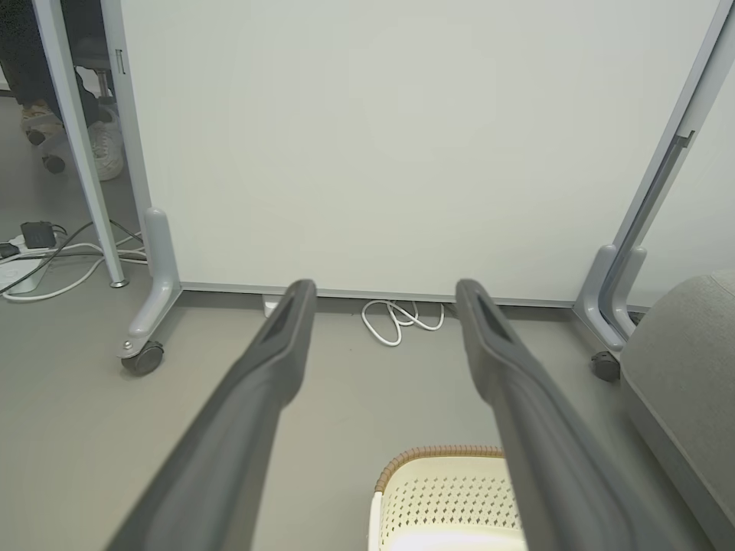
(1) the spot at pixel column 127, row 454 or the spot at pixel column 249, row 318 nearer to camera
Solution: The spot at pixel column 127, row 454 is closer.
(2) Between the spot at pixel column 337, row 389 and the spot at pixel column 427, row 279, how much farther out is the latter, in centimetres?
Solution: Just about 12.5 cm.
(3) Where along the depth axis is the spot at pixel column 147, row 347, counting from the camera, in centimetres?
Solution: The camera is 70.1 cm from the spot at pixel column 147, row 347.
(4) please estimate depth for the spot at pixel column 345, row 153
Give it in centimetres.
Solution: It's roughly 67.9 cm from the lens.
